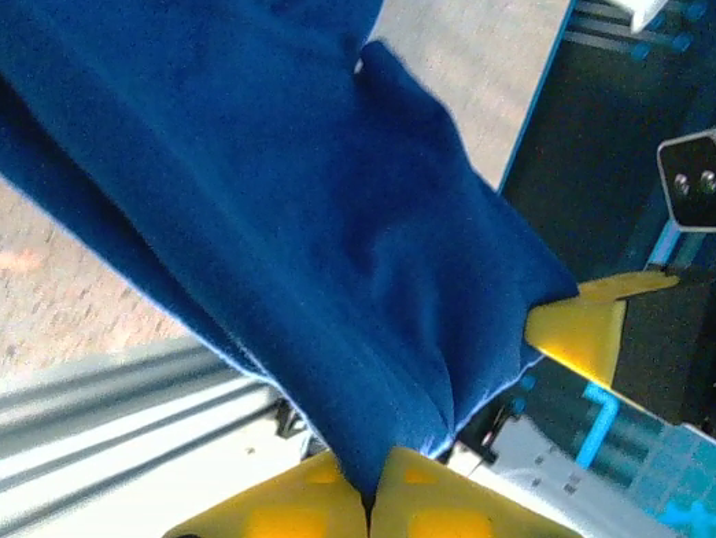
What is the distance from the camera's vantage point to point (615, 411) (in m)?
0.70

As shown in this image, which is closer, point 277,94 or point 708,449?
point 277,94

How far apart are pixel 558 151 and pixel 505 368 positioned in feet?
1.90

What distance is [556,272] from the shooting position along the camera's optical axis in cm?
23.6

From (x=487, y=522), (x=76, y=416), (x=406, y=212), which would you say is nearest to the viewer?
(x=487, y=522)

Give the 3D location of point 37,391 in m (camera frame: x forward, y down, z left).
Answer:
(0.235, 0.055, 0.142)

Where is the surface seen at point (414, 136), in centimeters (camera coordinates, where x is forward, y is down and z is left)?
(25.5, -6.3, -2.7)

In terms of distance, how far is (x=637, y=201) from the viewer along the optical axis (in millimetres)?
679

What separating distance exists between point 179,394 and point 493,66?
410 millimetres

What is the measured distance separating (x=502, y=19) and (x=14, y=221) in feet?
1.46

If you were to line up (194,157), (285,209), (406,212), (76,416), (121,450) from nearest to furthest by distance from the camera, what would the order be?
1. (194,157)
2. (285,209)
3. (406,212)
4. (76,416)
5. (121,450)

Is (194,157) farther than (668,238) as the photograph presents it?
No

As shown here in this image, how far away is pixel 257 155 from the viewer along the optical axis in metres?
0.22

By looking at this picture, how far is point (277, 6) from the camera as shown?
0.750 feet

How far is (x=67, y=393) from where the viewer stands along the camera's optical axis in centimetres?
24.9

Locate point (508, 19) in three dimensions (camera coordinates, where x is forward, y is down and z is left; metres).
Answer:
(0.498, -0.231, -0.140)

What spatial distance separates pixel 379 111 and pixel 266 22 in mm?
67

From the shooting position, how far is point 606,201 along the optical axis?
27.43 inches

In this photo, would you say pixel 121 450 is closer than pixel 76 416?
No

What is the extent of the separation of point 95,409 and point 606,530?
0.39 m

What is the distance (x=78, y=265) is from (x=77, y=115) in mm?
130

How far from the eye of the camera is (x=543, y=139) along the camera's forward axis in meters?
0.72

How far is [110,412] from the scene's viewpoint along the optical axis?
276 millimetres
